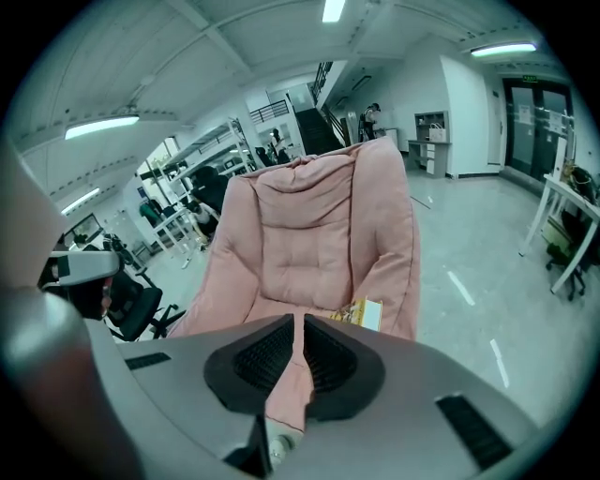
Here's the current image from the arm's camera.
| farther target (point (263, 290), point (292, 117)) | point (292, 117) |
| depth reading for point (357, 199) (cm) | 35.6 |
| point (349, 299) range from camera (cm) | 40.2 |
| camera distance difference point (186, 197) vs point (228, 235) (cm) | 211.8 |
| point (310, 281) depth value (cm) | 47.4 |
